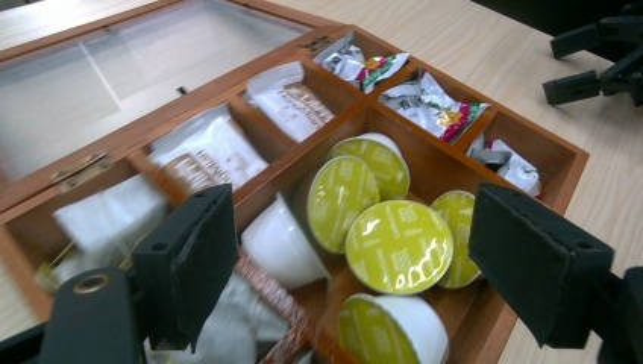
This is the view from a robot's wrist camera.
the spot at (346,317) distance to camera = 6 inches
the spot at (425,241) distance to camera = 7 inches
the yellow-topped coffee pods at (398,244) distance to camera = 7 inches
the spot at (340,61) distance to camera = 10 inches
